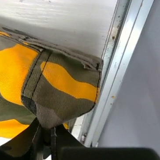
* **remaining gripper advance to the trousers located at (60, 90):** 0.5 cm
